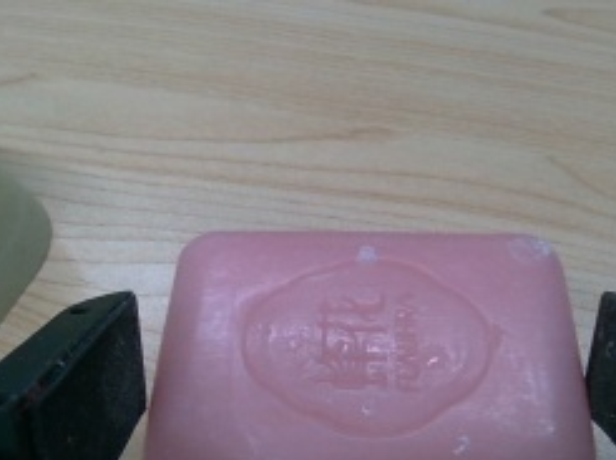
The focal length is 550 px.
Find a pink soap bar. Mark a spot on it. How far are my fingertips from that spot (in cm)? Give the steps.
Where the fingertips would meet: pixel (361, 333), depth ≈ 11.2 cm
Pink soap bar: pixel (368, 390), depth ≈ 7.9 cm
Ahead = object depth - fingertip depth = 7.9 - 11.2 = -3.3 cm
Right of the fingertips ≈ -0.2 cm
Down from the fingertips ≈ 0.6 cm
Straight-line distance = √(ahead² + right² + down²) = √((-3.3)² + (-0.2)² + 0.6²) = 3.4 cm
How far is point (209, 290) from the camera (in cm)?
8.8
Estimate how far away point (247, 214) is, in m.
0.145
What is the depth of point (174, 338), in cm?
8.6
